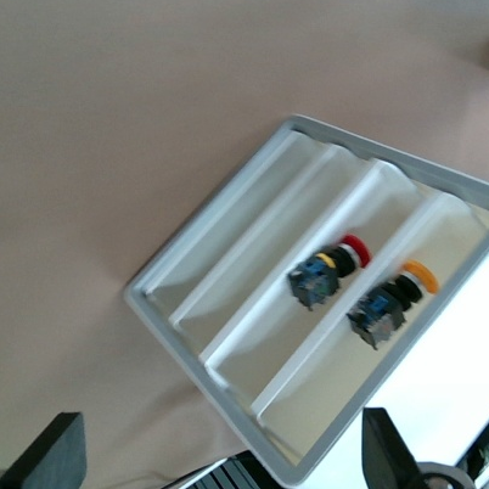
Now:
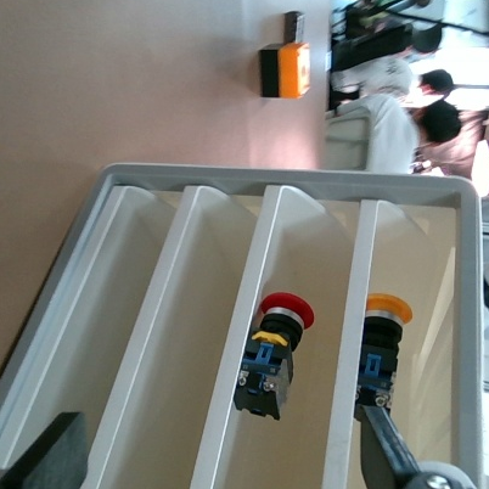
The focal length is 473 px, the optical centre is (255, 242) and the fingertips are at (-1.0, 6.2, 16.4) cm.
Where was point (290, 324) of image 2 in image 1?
[346, 257]
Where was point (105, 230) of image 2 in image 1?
[271, 159]
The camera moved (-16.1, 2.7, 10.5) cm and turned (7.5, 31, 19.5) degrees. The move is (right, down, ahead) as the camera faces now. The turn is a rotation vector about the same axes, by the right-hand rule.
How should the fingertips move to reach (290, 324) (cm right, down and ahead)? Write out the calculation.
Same point in image 1: (346, 257)
Lens distortion: small
Without the rotation = (346, 257) rotated by (-7.5, -31, -19.5) degrees = (98, 335)
Parallax in x = 98 - 290 = -192 px
Pixels from centre = 98 - 255 = -157 px
Depth = (focal length * move right - pixels from centre * move ahead) / parallax = (473 * (-16.1) - (-157) * 10.5) / (-192) = (-7615.3 - (-1648.5)) / (-192) = -5966.8 / (-192) = 31.1 cm
Right of the camera = (x - centre x) * depth / focal length = (290 - 255) * 31.1 / 473 = 2.3 cm
Down from the camera = (y - centre y) * depth / focal length = (324 - 242) * 31.1 / 473 = 5.4 cm
Offset = (right, down, depth) - fingertips = (2.3, 5.4, 31.1) - (-1.0, 6.2, 16.4) = (3.3, -0.8, 14.7) cm
If I closed now, would that point be between the fingertips? no
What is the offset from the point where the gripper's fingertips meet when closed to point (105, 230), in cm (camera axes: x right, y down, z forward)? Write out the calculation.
Same point in image 1: (271, 159)
Lens distortion: small
Without the rotation = (271, 159) rotated by (-7.5, -31, -19.5) degrees = (-24, 262)
Parallax in x = -24 - 105 = -129 px
Pixels from centre = -24 - 255 = -279 px
Depth = (focal length * move right - pixels from centre * move ahead) / parallax = (473 * (-16.1) - (-279) * 10.5) / (-129) = (-7615.3 - (-2929.5)) / (-129) = -4685.8 / (-129) = 36.3 cm
Right of the camera = (x - centre x) * depth / focal length = (105 - 255) * 36.3 / 473 = -11.5 cm
Down from the camera = (y - centre y) * depth / focal length = (230 - 242) * 36.3 / 473 = -0.9 cm
Offset = (right, down, depth) - fingertips = (-11.5, -0.9, 36.3) - (-1.0, 6.2, 16.4) = (-10.5, -7.1, 19.9) cm
If I closed now, would that point be between the fingertips? no
